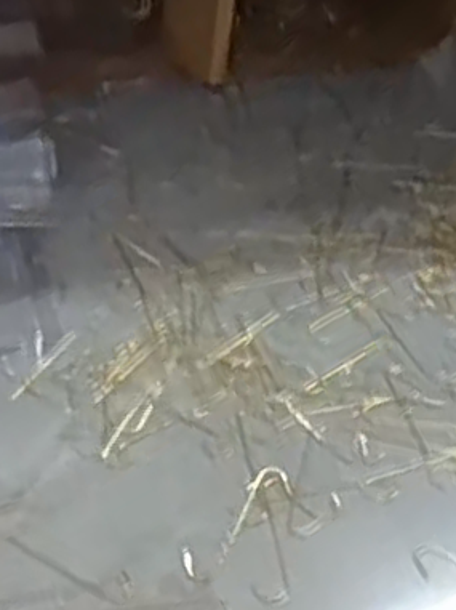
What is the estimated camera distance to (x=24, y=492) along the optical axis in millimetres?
430

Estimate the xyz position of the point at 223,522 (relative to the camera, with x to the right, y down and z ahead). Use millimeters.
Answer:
(-2, 88, 416)

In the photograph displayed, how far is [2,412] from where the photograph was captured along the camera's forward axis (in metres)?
0.46

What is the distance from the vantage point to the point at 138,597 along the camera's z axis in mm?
388

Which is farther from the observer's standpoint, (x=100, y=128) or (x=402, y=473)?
(x=100, y=128)

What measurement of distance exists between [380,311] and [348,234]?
0.226 feet

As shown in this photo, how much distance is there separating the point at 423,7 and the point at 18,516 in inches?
19.07

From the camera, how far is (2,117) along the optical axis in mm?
614

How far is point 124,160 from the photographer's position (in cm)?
63.0

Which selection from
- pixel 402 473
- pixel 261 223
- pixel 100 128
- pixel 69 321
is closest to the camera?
pixel 402 473

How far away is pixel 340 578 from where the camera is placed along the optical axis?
39.8cm

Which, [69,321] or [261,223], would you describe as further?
[261,223]

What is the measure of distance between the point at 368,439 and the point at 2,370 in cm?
16.9

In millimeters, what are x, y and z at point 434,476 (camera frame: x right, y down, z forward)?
(89, 74, 439)

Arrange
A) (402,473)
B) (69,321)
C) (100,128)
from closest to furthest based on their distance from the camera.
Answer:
1. (402,473)
2. (69,321)
3. (100,128)

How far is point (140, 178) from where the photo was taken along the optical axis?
2.012 feet

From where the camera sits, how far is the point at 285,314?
1.708 feet

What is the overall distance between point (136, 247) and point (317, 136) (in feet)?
0.54

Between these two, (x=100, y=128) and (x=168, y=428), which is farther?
(x=100, y=128)

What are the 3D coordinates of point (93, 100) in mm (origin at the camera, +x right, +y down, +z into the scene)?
(-82, -126, 677)

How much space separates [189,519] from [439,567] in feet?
0.34

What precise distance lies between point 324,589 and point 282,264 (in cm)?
20.7

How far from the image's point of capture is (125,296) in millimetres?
530
